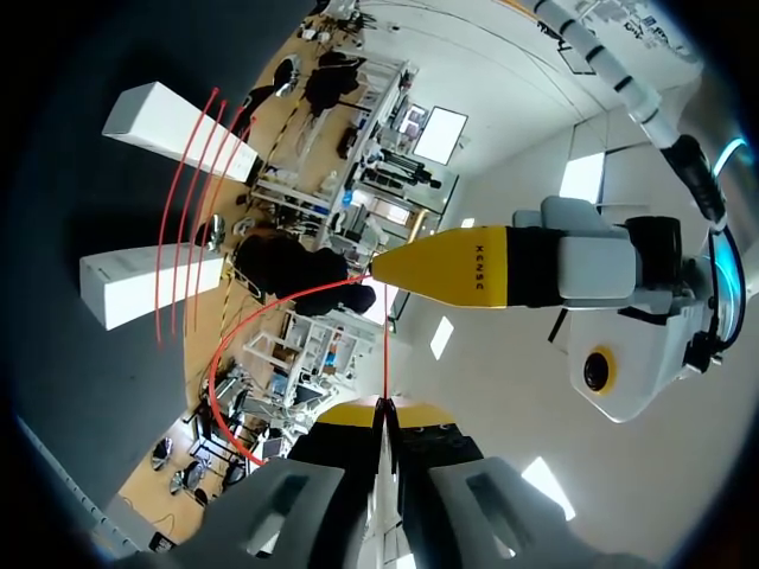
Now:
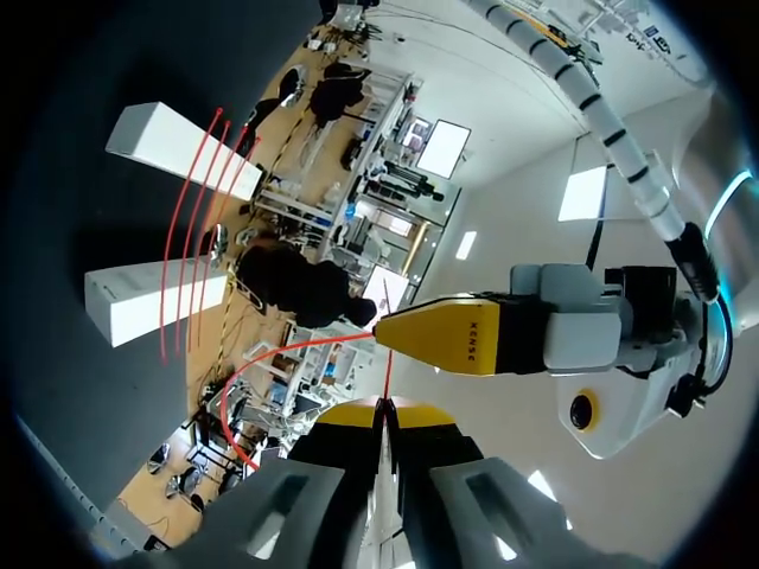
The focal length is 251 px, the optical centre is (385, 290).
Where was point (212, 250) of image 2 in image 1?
[209, 241]
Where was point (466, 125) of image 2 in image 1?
[463, 111]
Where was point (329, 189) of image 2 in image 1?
[325, 178]
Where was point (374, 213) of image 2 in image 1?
[371, 202]
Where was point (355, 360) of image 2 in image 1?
[355, 349]
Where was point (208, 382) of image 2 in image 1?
[208, 375]
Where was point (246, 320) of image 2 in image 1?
[245, 311]
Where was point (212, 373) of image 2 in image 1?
[213, 367]
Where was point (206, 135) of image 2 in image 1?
[202, 114]
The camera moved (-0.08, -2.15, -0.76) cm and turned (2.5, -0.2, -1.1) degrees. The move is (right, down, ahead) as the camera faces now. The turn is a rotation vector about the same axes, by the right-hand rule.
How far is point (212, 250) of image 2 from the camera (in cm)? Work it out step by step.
Match in image 1: (209, 241)
Lens distortion: too large to triangulate
Depth ≈ 141.8 cm
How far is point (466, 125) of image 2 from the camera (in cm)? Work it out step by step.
Match in image 1: (463, 111)
Lens distortion: too large to triangulate
Depth ≈ 296.5 cm
